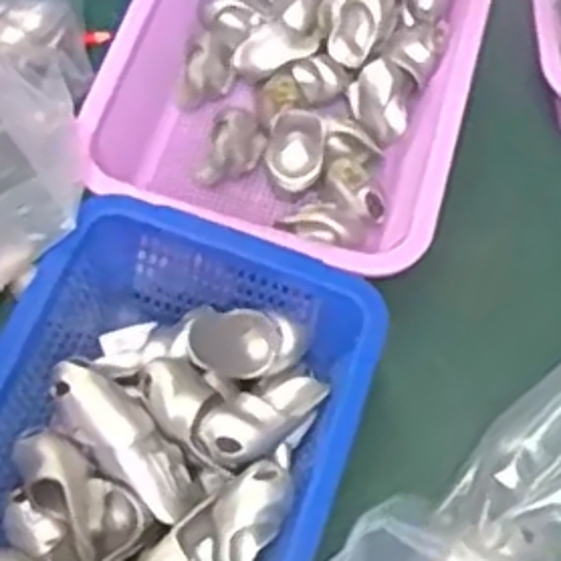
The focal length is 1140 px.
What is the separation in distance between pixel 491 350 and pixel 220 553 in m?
0.273

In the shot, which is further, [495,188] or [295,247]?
[495,188]

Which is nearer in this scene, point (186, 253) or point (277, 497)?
point (277, 497)

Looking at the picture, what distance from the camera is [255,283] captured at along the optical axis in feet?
2.195

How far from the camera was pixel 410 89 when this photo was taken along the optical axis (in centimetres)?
78.3

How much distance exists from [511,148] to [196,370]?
1.005ft

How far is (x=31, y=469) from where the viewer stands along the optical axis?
59.1cm

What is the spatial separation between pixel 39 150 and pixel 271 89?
0.614ft

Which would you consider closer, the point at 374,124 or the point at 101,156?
the point at 101,156

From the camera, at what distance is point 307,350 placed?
0.672 meters

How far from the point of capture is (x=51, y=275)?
63.5 cm

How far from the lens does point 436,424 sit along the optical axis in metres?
0.758

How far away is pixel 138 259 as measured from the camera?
68.3 cm

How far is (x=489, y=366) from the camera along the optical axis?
767mm

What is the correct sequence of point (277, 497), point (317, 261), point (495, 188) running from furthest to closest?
point (495, 188) > point (317, 261) > point (277, 497)

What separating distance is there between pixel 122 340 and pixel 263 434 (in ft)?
0.452

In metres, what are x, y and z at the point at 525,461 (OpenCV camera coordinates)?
(0.135, 0.099, 0.635)

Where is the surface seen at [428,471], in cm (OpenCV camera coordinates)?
(9.6, 12.3, 74.7)

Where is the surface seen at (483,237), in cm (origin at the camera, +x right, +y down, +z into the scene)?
(14.1, -3.0, 80.1)

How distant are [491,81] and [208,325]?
319 mm

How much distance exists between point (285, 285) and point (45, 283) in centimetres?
13.7

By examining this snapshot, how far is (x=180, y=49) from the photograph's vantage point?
778 mm

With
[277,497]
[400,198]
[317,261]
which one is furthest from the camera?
[400,198]
